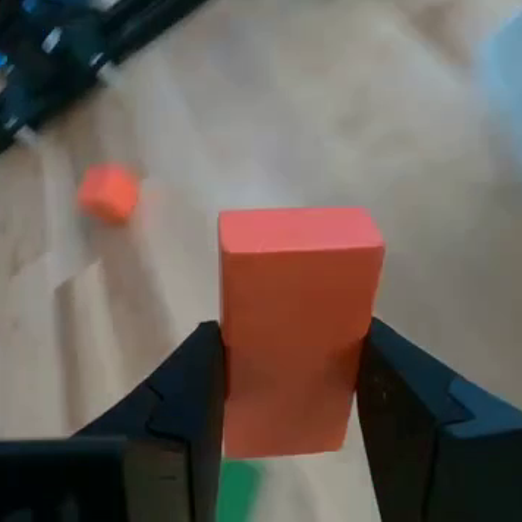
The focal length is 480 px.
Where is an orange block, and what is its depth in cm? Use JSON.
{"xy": [299, 252], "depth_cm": 8.8}
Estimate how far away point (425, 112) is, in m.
0.282
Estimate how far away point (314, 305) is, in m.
0.094
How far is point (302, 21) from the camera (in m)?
0.374
